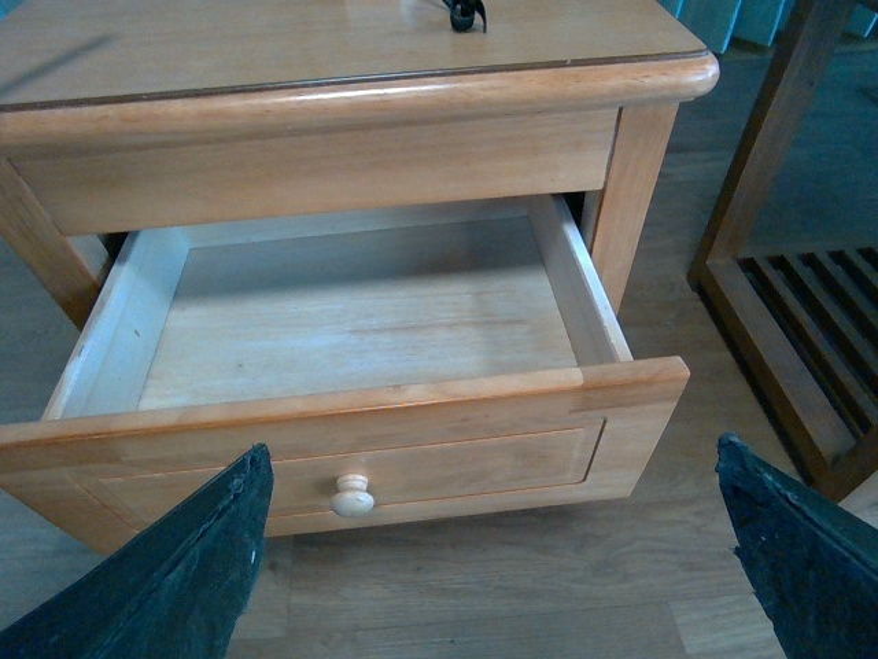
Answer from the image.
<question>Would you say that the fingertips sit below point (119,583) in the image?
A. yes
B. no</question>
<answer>B</answer>
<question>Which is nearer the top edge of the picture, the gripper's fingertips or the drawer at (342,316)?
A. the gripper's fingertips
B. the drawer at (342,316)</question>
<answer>B</answer>
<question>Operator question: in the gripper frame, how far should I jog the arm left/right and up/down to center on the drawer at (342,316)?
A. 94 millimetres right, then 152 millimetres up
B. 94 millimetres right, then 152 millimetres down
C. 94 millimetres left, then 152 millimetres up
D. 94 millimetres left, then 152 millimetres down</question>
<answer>D</answer>
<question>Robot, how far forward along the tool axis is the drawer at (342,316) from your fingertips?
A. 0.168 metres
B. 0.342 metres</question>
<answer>B</answer>
